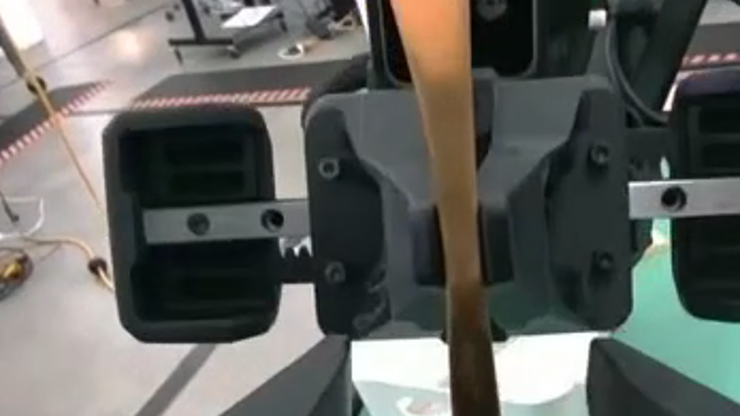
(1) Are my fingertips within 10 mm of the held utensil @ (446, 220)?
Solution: no
